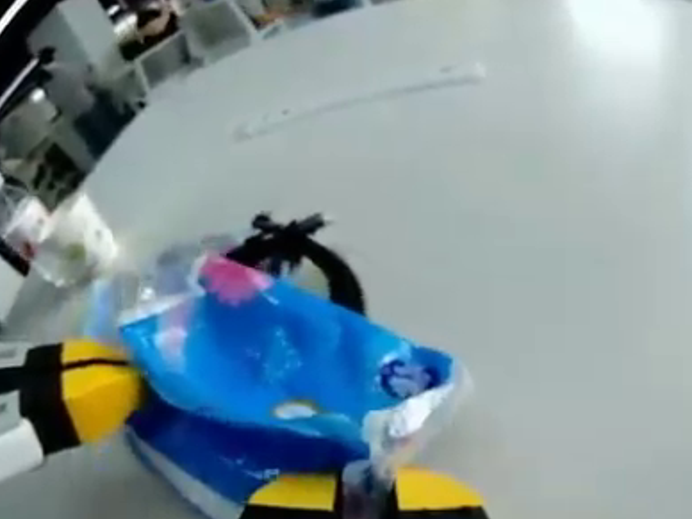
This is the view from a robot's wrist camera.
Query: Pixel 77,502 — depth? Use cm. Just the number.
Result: 18.3
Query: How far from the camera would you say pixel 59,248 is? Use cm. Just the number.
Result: 31.1
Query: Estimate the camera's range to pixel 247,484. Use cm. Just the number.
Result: 11.3
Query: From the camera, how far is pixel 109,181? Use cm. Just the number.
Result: 55.9
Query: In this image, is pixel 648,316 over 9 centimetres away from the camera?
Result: Yes
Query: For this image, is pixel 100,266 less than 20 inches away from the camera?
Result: Yes
